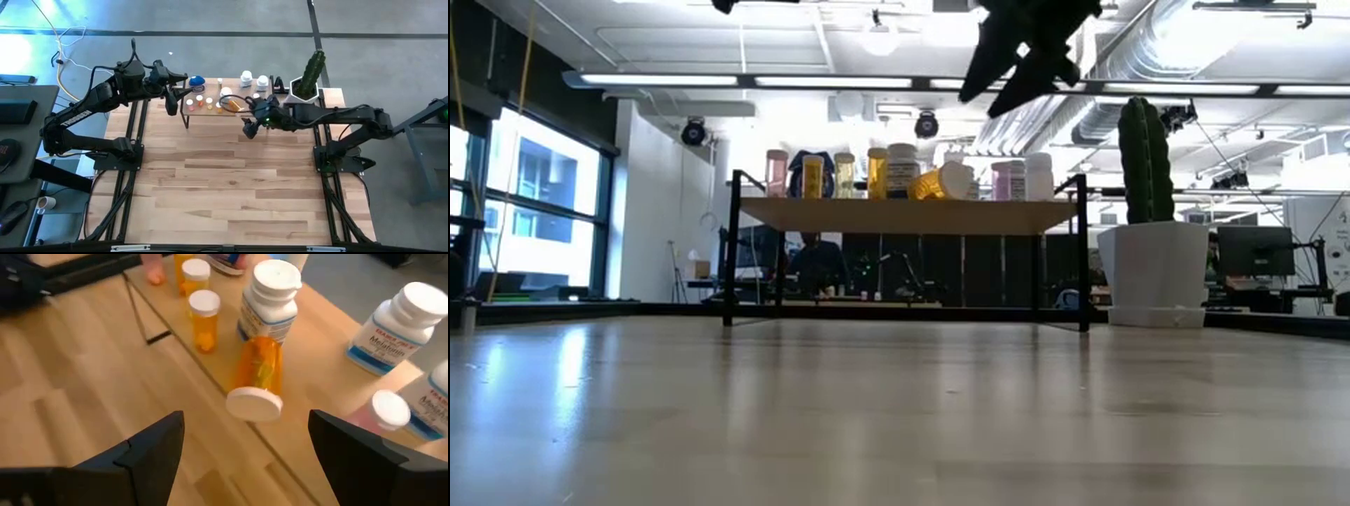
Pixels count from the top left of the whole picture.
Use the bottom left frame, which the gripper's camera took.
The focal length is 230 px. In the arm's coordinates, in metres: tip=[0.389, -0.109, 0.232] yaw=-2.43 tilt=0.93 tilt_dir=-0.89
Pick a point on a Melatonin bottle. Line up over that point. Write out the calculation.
Melatonin bottle: pixel (396, 327)
Going straight down, the gripper lands at: (228, 487)
Gap right in the image ~ 0.133 m
Gap up in the image ~ 0.097 m
Image right, in the arm's axes = (cos(yaw), sin(yaw)) = (cos(-2.43), sin(-2.43)) = (-0.757, -0.653)
Image up, in the arm's axes = (-sin(yaw), cos(yaw)) = (0.653, -0.757)
Move = gap right * image right + gap up * image up = 0.133 * (-0.757, -0.653) + 0.097 * (0.653, -0.757) = (-0.037, -0.160) m
Goal = tip + move = (0.389, -0.109) + (-0.037, -0.160) = (0.352, -0.269) m
Length of the move = sqrt((-0.037)**2 + (-0.160)**2) = 0.164 m
Lined up already (within 0.02 m)? 0.164 >= 0.02, so no
